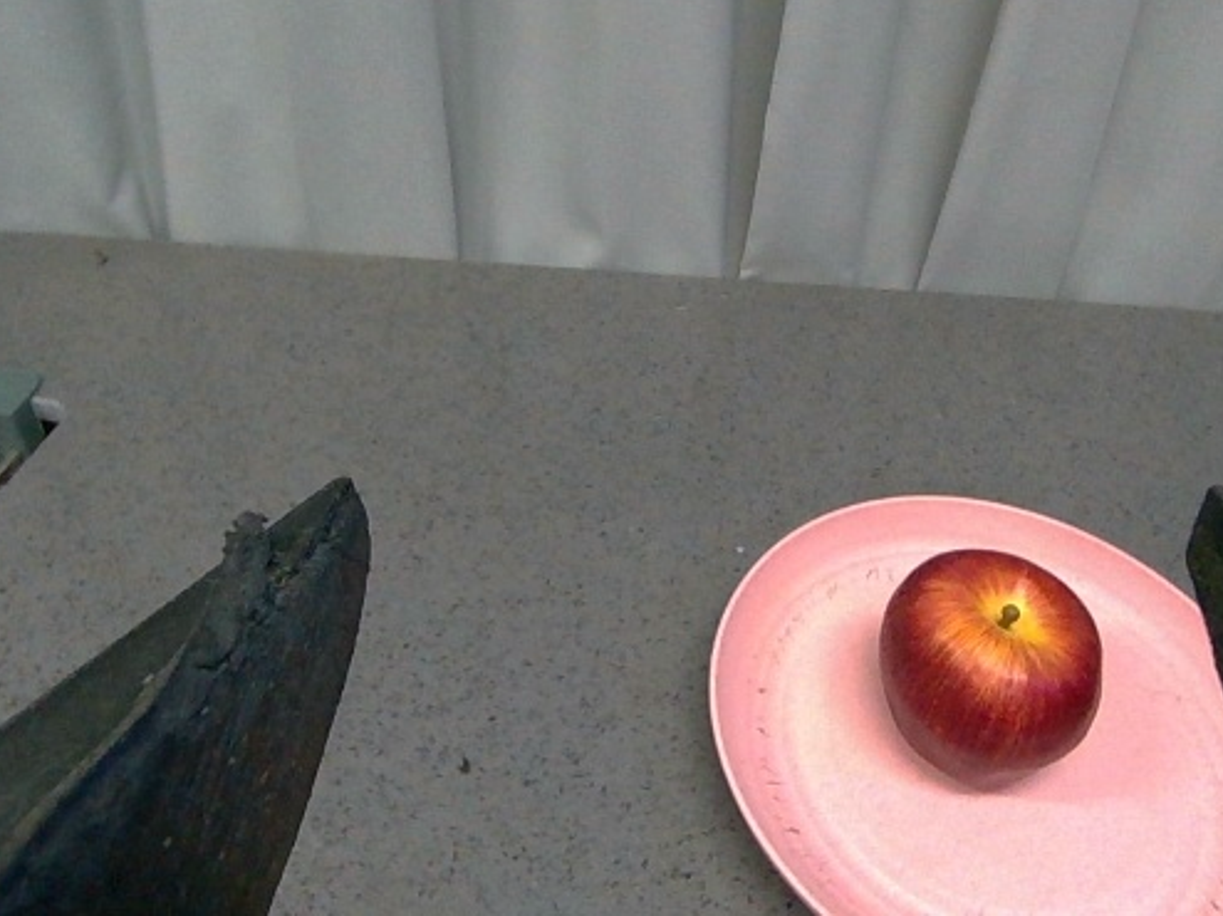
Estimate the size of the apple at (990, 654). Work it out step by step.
True span ≈ 8.4 cm
Edge pixels: (990, 550), (990, 786)
Span in pixels = 786 - 550 = 236 px
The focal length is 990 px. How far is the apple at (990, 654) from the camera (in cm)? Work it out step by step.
Depth = focal length × true span / span in pixels = 990 × 8.4 / 236 = 35.2 cm
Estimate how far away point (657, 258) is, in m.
0.69
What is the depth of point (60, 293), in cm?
63.5
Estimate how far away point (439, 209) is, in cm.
68.1
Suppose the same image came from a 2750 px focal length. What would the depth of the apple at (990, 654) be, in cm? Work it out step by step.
Depth = focal length × true span / span in pixels = 2750 × 8.4 / 236 = 97.9 cm
